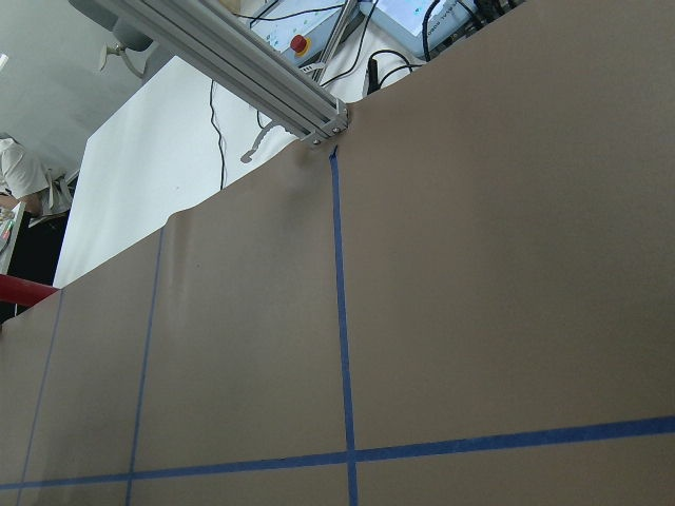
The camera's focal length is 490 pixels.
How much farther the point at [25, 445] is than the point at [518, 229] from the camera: 0.54 meters.
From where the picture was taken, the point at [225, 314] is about 0.65 meters away.
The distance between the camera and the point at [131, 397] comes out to 0.75 meters.
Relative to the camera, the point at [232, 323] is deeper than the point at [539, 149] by 0.21 meters.
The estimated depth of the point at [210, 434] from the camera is 0.59 meters.
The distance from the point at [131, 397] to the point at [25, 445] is 0.40 meters.
